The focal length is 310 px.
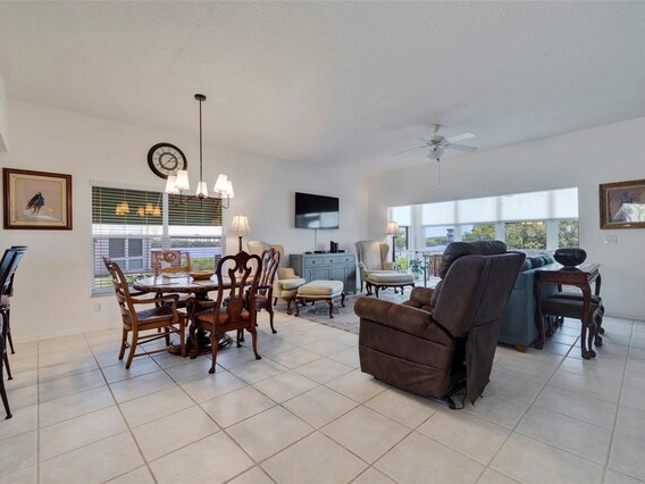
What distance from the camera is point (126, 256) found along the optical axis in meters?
4.27

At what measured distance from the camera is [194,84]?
3.16 metres

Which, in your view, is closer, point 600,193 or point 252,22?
point 252,22

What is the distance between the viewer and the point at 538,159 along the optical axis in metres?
4.94

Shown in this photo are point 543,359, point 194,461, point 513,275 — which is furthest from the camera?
point 543,359

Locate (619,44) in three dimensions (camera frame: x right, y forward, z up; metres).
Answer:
(2.47, 2.51, 1.64)

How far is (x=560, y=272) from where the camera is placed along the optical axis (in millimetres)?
2975

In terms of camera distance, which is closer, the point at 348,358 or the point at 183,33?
the point at 183,33

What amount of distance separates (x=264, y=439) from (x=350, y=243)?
18.7 feet

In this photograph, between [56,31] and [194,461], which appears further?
[56,31]

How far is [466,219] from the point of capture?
6.08m

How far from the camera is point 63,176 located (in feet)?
12.3

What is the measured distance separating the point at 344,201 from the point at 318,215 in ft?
3.18

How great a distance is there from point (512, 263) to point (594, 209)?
11.6 ft

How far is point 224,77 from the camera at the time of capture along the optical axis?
3.03 metres

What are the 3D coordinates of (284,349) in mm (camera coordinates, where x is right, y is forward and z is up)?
(-396, 3196, -1123)

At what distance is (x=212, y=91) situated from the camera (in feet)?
10.8

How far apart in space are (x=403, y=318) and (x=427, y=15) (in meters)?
2.19

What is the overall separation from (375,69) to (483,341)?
8.32 feet

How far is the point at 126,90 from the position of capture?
3.27 m

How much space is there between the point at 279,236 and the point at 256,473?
460 centimetres

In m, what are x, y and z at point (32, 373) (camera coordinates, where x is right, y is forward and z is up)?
(-2.49, 2.65, -1.13)

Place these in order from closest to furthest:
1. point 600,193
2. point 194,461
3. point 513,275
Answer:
point 194,461
point 513,275
point 600,193
